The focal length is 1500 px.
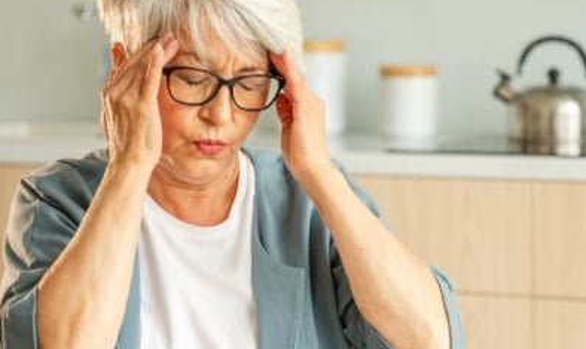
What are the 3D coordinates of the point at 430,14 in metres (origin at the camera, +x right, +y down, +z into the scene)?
(0.32, -0.38, 3.49)

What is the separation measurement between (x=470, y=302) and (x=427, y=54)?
0.77 m

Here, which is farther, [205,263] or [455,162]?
[455,162]

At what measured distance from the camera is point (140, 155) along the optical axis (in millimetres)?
1712

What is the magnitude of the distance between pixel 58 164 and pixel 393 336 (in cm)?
46

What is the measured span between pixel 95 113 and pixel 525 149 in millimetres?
1327

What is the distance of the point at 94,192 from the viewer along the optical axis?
5.97ft

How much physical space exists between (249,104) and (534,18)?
5.73 feet

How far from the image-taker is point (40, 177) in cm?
179

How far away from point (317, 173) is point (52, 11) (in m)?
2.29

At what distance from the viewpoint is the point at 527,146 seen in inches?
121

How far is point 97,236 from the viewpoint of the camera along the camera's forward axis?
5.46 feet

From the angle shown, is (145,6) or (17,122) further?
(17,122)

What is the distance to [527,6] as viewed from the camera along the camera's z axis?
3385mm

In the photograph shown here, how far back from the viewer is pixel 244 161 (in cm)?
190

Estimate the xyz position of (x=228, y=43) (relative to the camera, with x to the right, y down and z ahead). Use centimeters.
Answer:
(-7, -15, 174)

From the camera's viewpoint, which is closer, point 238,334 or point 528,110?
point 238,334

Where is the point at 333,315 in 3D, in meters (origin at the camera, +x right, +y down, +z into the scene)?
(0.05, 0.17, 1.81)

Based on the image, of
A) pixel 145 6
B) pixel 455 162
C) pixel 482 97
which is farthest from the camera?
pixel 482 97

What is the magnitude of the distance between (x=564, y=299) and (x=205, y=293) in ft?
4.08

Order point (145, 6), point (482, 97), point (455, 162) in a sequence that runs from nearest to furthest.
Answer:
1. point (145, 6)
2. point (455, 162)
3. point (482, 97)

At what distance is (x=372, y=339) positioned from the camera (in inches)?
69.1

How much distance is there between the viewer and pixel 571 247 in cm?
286
